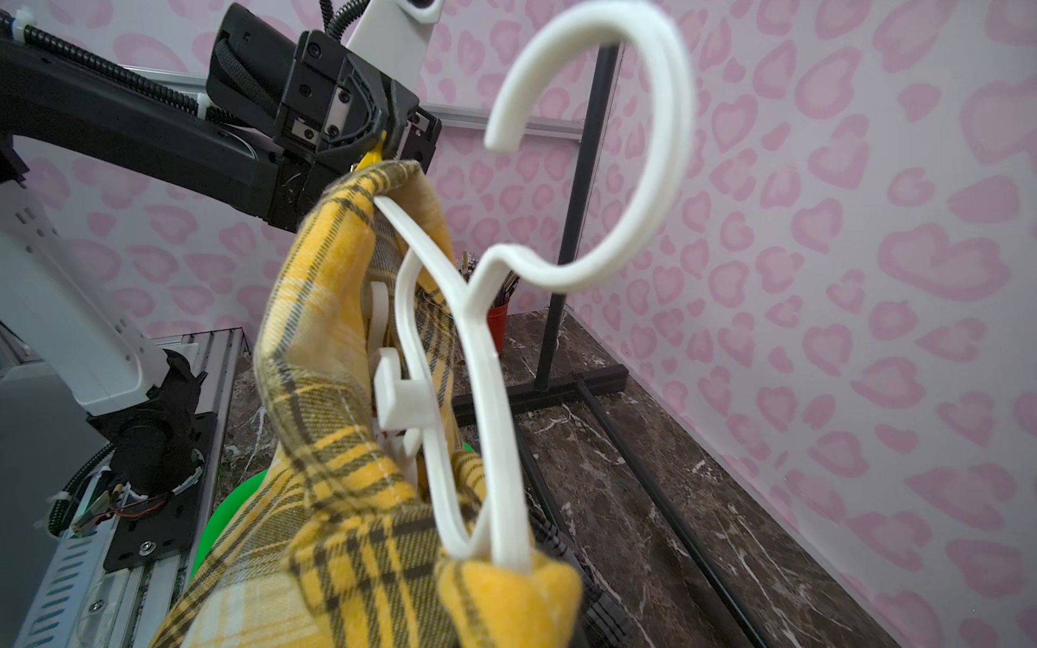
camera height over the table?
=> 0.459m.
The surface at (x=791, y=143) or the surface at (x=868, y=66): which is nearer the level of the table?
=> The surface at (x=791, y=143).
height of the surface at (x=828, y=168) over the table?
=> 0.421m.
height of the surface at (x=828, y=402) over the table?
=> 0.170m.
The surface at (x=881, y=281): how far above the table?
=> 0.327m.
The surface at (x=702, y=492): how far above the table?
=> 0.000m.
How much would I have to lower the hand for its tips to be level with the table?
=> 0.366m.
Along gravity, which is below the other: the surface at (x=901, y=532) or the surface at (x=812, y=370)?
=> The surface at (x=901, y=532).
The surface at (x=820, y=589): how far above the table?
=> 0.000m.
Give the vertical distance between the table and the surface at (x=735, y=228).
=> 0.316m.
